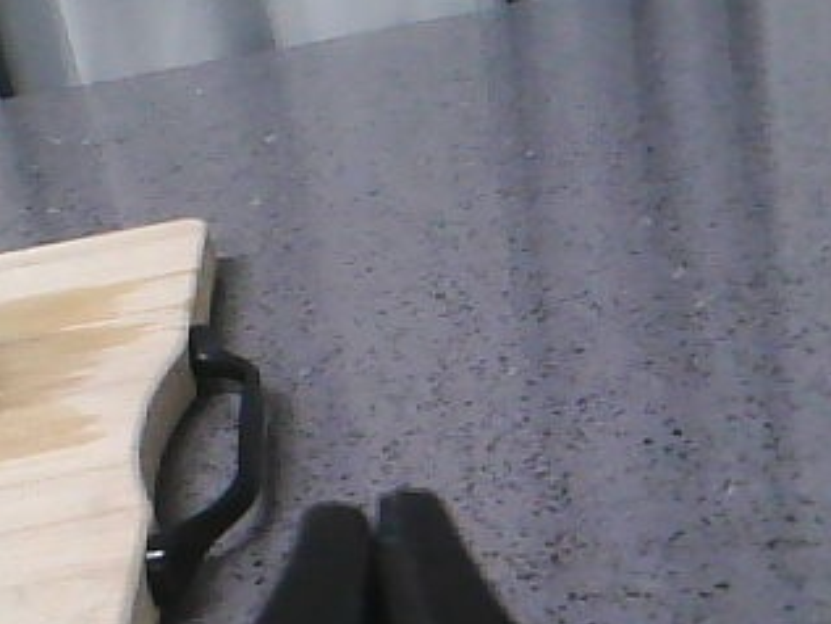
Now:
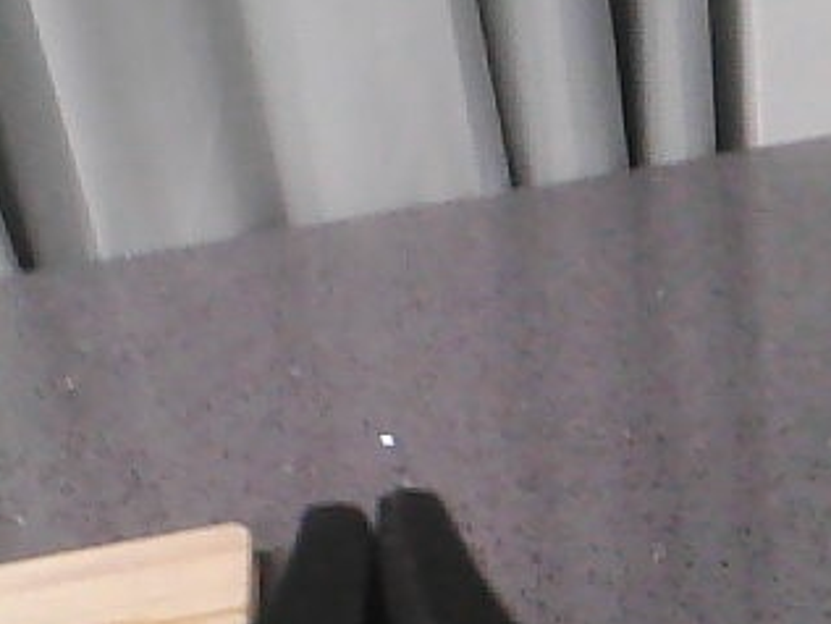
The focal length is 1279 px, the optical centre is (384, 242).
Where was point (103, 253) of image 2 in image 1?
[83, 78]
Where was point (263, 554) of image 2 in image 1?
[225, 257]
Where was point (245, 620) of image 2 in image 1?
[193, 279]
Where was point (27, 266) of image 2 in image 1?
[6, 94]
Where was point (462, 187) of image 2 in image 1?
[456, 5]
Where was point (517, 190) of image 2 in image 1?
[513, 4]
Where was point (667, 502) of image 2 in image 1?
[655, 190]
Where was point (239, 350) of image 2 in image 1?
[216, 132]
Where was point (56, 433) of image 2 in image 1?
[21, 200]
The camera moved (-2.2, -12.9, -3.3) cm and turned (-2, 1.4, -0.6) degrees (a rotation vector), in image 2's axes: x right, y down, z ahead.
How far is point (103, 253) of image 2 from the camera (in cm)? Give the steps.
Same point in image 1: (83, 78)
Lens distortion: small
Without the rotation = (83, 78) rotated by (2, -1.4, 0.6) degrees = (50, 28)
Disparity in y = 28 - 253 = -225 px
Pixels from centre = 28 - 242 = -214 px
Depth = (focal length * move down - pixels from centre * move ahead) / disparity = (1279 * (-12.9) - (-214) * (-3.3)) / (-225) = (-16499.1 - 706.2) / (-225) = -17205.3 / (-225) = 76.5 cm
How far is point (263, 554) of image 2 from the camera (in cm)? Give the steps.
Same point in image 1: (225, 257)
Lens distortion: small
Without the rotation = (225, 257) rotated by (2, -1.4, 0.6) degrees = (193, 210)
Disparity in y = 210 - 554 = -344 px
Pixels from centre = 210 - 242 = -32 px
Depth = (focal length * move down - pixels from centre * move ahead) / disparity = (1279 * (-12.9) - (-32) * (-3.3)) / (-344) = (-16499.1 - 105.6) / (-344) = -16604.7 / (-344) = 48.3 cm
